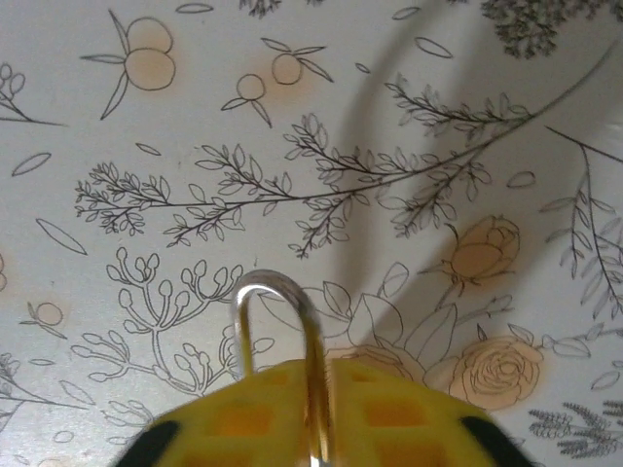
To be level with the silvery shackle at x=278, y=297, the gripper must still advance 1.6 cm.
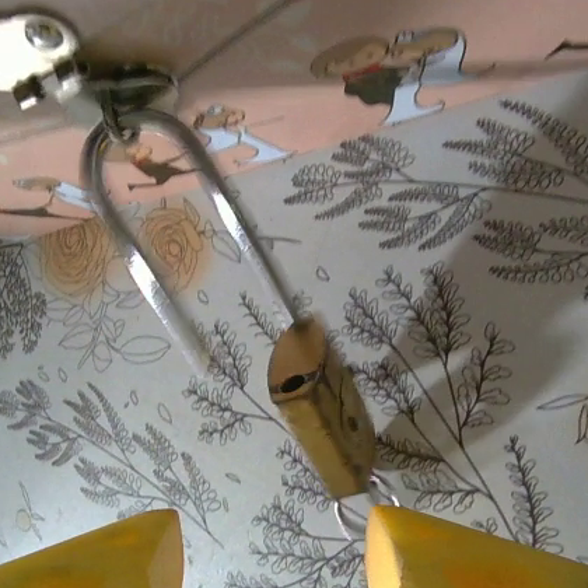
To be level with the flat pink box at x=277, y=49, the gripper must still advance 3.4 cm.
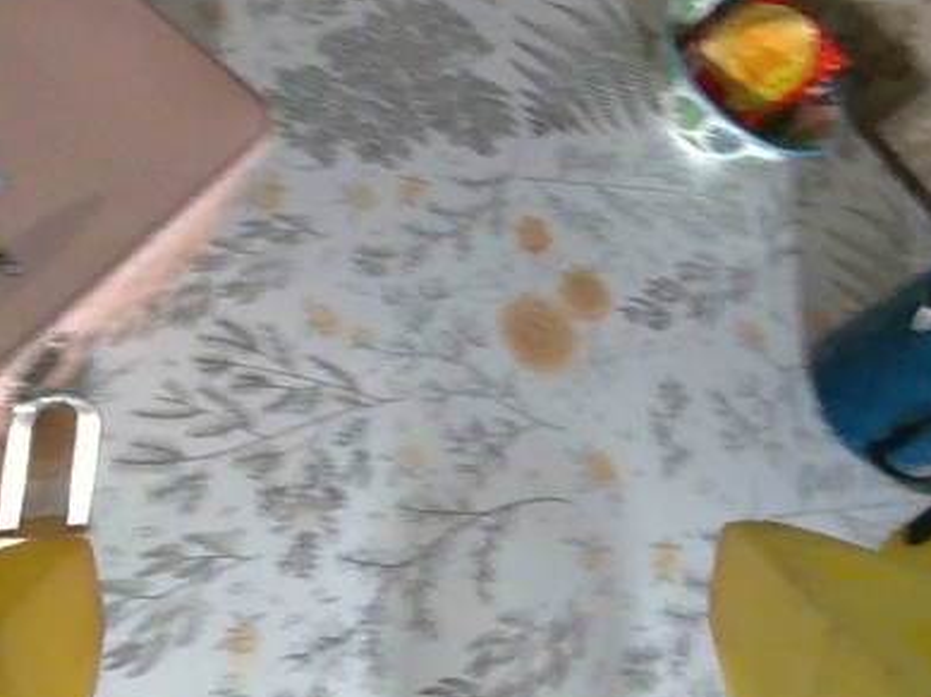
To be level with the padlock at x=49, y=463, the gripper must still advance 18.7 cm.
